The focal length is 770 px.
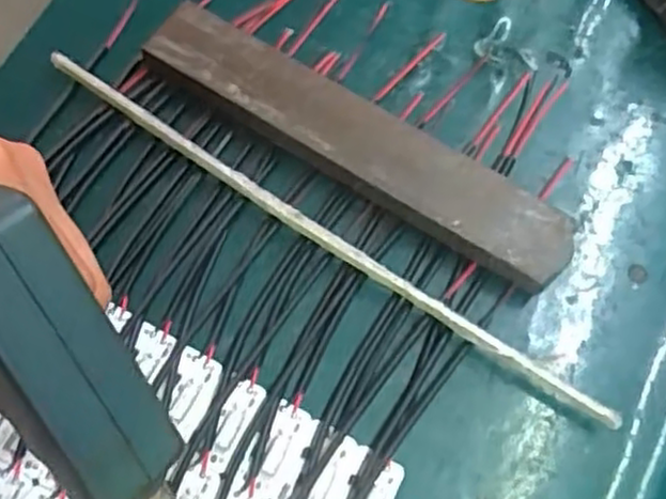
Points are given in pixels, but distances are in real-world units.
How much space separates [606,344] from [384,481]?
0.347ft

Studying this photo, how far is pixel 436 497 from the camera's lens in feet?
0.974

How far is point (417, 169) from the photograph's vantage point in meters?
0.323

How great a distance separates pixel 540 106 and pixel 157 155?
0.581 feet

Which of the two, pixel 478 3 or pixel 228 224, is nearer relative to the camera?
pixel 228 224

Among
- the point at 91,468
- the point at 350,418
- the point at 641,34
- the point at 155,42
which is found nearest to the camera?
the point at 91,468

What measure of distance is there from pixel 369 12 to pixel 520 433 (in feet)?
0.672

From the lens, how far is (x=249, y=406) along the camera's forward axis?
0.303 meters

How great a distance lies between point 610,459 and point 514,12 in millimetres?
212

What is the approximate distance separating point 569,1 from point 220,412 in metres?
0.259

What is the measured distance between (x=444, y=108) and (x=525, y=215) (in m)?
0.069

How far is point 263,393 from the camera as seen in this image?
305 mm

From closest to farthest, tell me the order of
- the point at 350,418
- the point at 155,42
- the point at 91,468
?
the point at 91,468 < the point at 350,418 < the point at 155,42

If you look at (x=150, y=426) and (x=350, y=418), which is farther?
(x=350, y=418)

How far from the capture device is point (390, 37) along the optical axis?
0.366 metres

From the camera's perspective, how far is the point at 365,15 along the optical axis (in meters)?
0.369

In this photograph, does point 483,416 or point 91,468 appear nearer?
point 91,468

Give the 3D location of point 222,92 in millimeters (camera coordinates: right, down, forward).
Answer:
(-49, -69, 331)

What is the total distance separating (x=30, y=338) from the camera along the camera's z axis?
17.4 centimetres

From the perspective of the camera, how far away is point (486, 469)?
0.303 m

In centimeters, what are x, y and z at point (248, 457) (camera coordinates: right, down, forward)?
(-3.2, 7.8, 29.7)

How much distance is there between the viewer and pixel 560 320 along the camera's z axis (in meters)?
0.323

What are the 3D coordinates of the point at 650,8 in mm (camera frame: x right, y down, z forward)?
(156, -120, 377)
